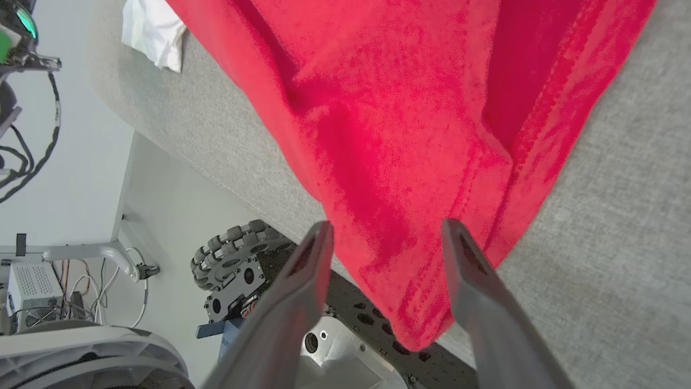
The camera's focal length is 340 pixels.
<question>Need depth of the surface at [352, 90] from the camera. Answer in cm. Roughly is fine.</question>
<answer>Around 15 cm</answer>
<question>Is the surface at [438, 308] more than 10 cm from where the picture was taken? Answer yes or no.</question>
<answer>Yes</answer>
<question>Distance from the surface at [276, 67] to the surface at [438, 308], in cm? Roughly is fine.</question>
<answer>Around 14 cm</answer>
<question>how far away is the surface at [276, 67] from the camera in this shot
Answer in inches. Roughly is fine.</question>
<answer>Around 7 in</answer>
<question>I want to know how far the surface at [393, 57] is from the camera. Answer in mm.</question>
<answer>Around 139 mm</answer>
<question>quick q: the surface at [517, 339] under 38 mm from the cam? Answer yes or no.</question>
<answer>No</answer>
